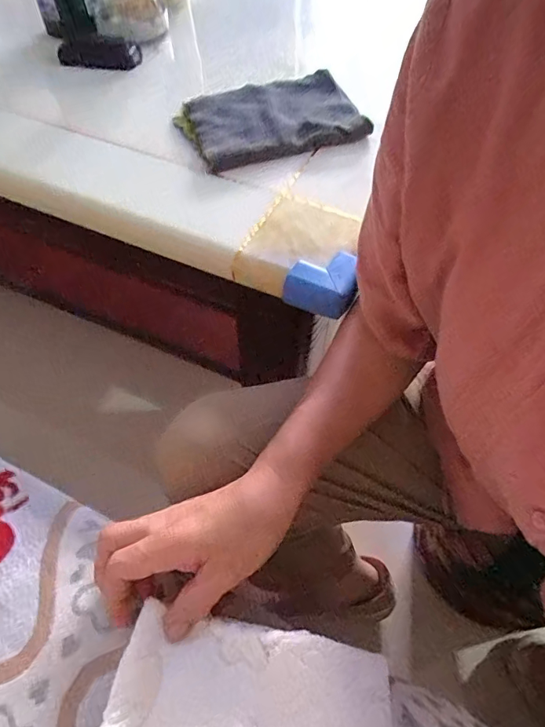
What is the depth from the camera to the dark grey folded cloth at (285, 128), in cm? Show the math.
Opposite edges: (185, 138), (351, 101)
True size across the line of sight ≈ 20.2 cm
Size in the image = √((351 - 185)² + (138 - 101)²) = 170 px
Focal length ≈ 470 px
Distance = focal length · true size / size in the image = 470 · 20.2 / 170 = 55.8 cm
